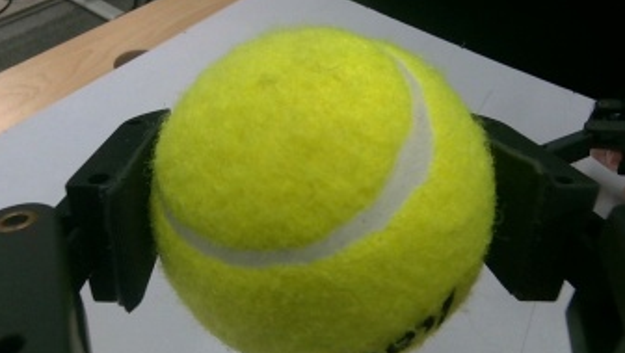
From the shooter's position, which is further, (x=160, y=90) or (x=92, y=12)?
(x=92, y=12)

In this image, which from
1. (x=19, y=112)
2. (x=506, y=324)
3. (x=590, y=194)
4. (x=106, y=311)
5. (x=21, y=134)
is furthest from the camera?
(x=19, y=112)

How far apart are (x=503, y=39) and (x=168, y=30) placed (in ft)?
2.584

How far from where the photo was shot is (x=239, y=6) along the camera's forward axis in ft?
1.573

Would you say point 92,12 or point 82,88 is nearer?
point 82,88

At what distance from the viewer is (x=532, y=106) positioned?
427 millimetres

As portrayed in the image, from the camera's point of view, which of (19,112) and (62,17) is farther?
(62,17)

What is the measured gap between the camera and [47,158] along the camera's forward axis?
0.292m

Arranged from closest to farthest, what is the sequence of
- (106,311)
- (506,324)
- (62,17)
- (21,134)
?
(106,311) < (506,324) < (21,134) < (62,17)

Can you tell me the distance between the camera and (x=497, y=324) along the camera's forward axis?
0.879 feet

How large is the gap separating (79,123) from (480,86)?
1.285 feet

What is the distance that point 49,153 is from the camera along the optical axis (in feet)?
0.970

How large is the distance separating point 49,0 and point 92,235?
2075 millimetres

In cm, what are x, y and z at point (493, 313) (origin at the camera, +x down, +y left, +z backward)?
(8.9, -11.8, -27.2)

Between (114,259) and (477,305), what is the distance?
255 millimetres

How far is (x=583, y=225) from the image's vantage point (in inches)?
3.18

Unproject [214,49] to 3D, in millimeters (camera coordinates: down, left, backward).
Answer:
(-133, 103, -414)

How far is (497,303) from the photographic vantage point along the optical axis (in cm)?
27.7

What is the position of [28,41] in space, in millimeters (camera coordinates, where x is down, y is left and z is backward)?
(-518, 1089, -1456)

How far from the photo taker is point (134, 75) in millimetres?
369

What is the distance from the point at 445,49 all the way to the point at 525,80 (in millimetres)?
92

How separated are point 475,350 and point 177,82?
32.1 centimetres

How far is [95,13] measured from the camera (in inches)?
62.99
